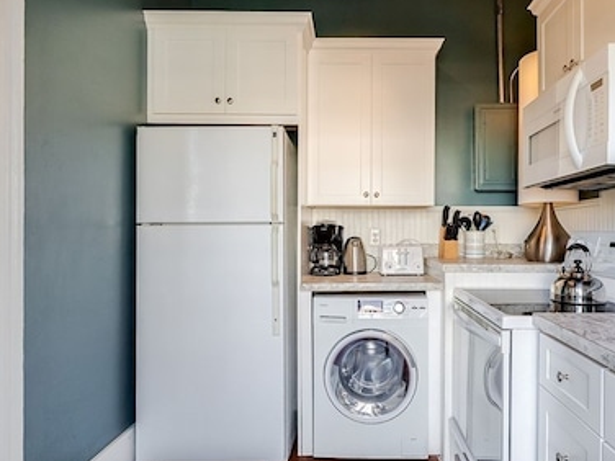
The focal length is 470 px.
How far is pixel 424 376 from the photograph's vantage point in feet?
8.16

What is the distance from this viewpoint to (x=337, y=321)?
8.34 feet

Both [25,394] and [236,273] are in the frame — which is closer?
[25,394]

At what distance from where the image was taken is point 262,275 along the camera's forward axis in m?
2.47

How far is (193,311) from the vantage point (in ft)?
8.19

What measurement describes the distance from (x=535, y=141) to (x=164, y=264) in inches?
77.5

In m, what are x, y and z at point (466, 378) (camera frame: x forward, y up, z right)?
(2.16, -0.70, 0.76)

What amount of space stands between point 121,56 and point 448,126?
2036 mm

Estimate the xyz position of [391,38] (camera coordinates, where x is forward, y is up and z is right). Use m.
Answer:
(2.93, 1.21, 0.54)

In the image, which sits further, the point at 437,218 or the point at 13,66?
the point at 437,218

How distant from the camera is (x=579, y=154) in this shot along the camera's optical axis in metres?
1.72

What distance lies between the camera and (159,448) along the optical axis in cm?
251

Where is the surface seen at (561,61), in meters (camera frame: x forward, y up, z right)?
(2.03, 0.77, 1.15)

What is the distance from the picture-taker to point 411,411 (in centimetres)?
249

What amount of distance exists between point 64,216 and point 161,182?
0.61 m

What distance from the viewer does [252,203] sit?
2.47 meters

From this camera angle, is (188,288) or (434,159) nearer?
(188,288)

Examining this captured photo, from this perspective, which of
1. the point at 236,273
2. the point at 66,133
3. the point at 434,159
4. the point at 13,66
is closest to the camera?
the point at 13,66

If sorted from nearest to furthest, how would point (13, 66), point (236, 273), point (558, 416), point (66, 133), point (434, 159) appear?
point (558, 416) < point (13, 66) < point (66, 133) < point (236, 273) < point (434, 159)

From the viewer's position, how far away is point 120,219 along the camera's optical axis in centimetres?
245

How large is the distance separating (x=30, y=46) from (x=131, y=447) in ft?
6.22

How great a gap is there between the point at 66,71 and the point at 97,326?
3.56ft

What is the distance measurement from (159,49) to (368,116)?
1242 mm
